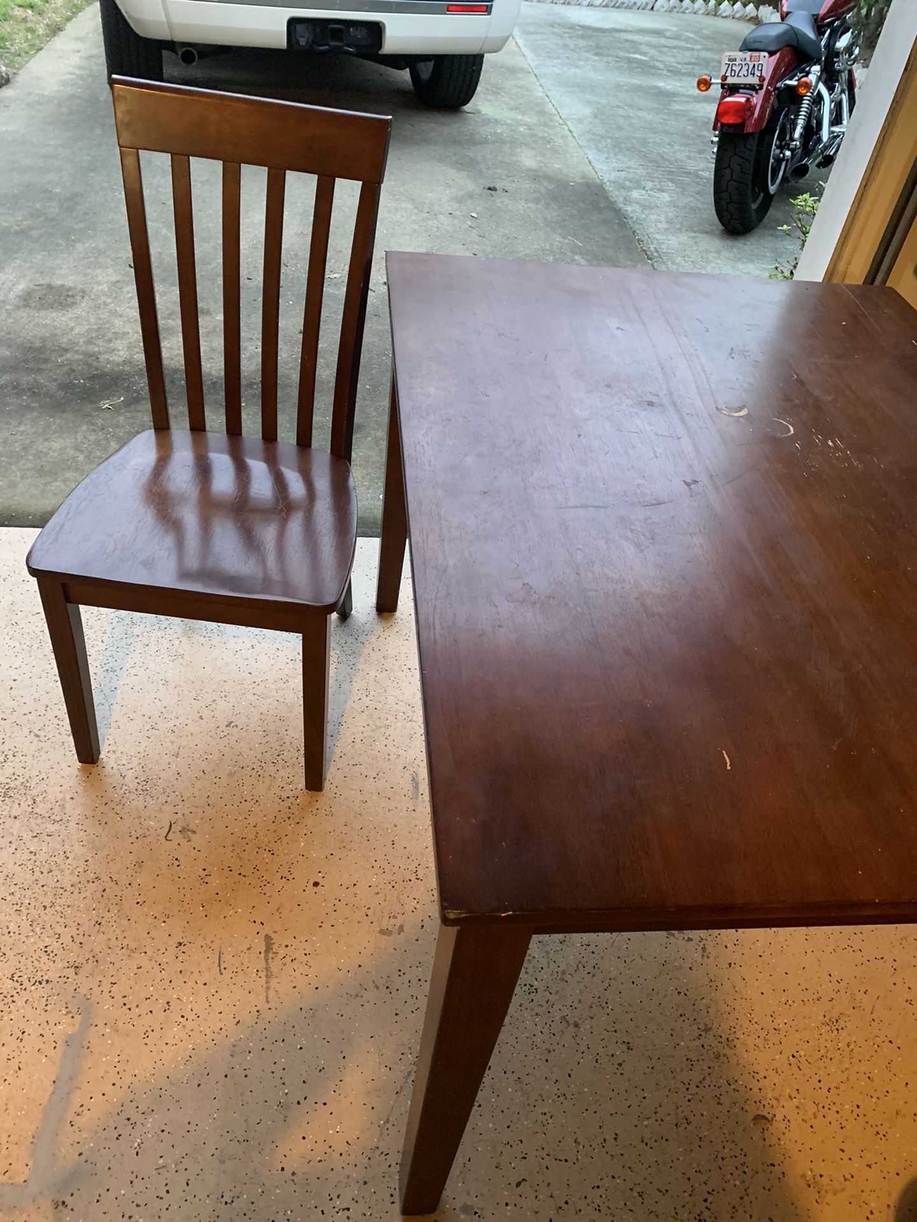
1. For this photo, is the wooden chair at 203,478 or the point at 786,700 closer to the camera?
the point at 786,700
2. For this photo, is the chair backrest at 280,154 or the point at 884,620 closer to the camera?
the point at 884,620
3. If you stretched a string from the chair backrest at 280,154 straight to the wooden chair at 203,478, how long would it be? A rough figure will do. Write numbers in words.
forty-eight centimetres
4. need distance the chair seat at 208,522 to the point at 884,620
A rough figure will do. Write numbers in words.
ninety-three centimetres
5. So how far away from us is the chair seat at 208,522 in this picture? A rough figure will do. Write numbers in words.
one hundred seventy-five centimetres
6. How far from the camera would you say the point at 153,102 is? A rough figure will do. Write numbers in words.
one hundred seventy centimetres
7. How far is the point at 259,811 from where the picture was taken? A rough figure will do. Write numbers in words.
one hundred eighty-eight centimetres
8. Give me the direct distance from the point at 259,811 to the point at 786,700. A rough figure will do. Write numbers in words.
ninety-three centimetres
